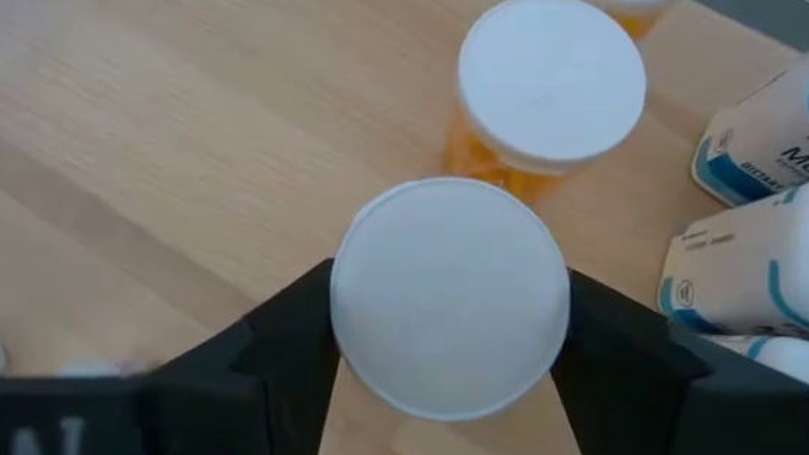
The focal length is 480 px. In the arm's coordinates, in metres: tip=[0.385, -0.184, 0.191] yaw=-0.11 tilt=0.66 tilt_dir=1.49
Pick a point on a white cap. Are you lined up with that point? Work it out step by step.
White cap: pixel (450, 296)
Spot straight below the gripper: (442, 284)
Gap right in the picture ≈ 0.001 m
Gap up in the picture ≈ -0.005 m
Picture right, in the arm's axes = (cos(yaw), sin(yaw)) = (cos(-0.11), sin(-0.11)) = (0.994, -0.110)
Picture up, in the arm's axes = (-sin(yaw), cos(yaw)) = (0.110, 0.994)
Move = gap right × picture right + gap up × picture up = 0.001 × (0.994, -0.110) + (-0.005) × (0.110, 0.994) = (0.000, -0.005) m
Target = tip + move = (0.385, -0.184) + (0.000, -0.005) = (0.385, -0.189) m
Length of the move = √(0.000² + (-0.005)²) = 0.005 m
Lined up (within 0.02 m)? 0.005 < 0.02, so yes
